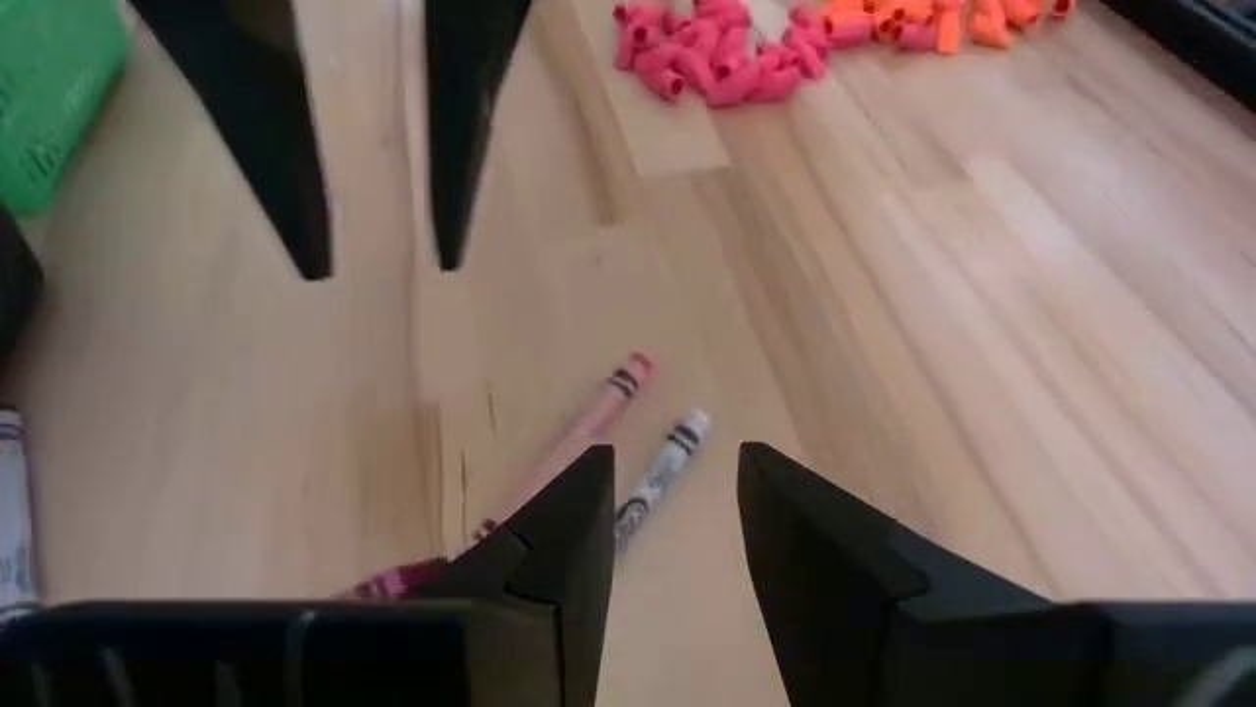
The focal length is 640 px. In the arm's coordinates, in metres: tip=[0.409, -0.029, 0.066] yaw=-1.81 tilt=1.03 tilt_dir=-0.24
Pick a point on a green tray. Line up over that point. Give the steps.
Green tray: pixel (63, 36)
Going straight down, the gripper lands at: (662, 601)
Gap right in the image ≈ -0.238 m
Gap up in the image ≈ 0.205 m
Image right, in the arm's axes = (cos(yaw), sin(yaw)) = (cos(-1.81), sin(-1.81)) = (-0.237, -0.972)
Image up, in the arm's axes = (-sin(yaw), cos(yaw)) = (0.972, -0.237)
Move = gap right · image right + gap up · image up = -0.238 · (-0.237, -0.972) + 0.205 · (0.972, -0.237) = (0.256, 0.183) m
Goal = tip + move = (0.409, -0.029) + (0.256, 0.183) = (0.665, 0.154) m
Distance to move = √(0.256² + 0.183²) = 0.315 m
Lined up to begin with (within 0.02 m)? 0.315 ≥ 0.02, so no
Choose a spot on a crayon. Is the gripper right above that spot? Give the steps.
Crayon: pixel (687, 435)
Going straight down, the gripper lands at: (662, 601)
Gap right in the image ≈ 0.009 m
Gap up in the image ≈ 0.047 m
Image right, in the arm's axes = (cos(yaw), sin(yaw)) = (cos(-1.81), sin(-1.81)) = (-0.237, -0.972)
Image up, in the arm's axes = (-sin(yaw), cos(yaw)) = (0.972, -0.237)
Move = gap right · image right + gap up · image up = 0.009 · (-0.237, -0.972) + 0.047 · (0.972, -0.237) = (0.044, -0.020) m
Goal = tip + move = (0.409, -0.029) + (0.044, -0.020) = (0.453, -0.049) m
Distance to move = √(0.044² + (-0.020)²) = 0.048 m
Lined up (within 0.02 m)? 0.048 ≥ 0.02, so no
